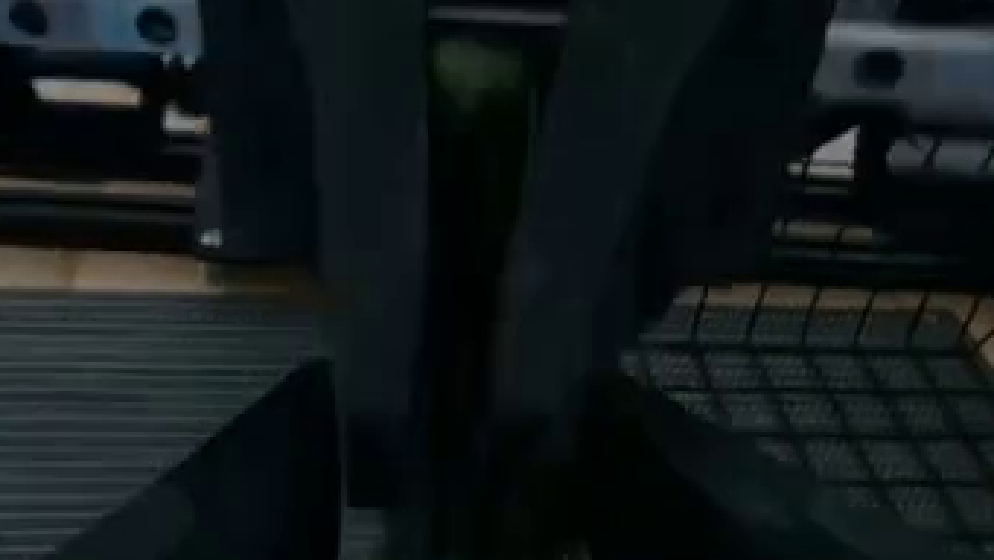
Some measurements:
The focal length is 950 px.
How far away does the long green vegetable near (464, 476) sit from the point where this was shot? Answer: roughly 3.7 inches
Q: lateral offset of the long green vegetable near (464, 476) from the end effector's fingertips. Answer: 0.1 inches left
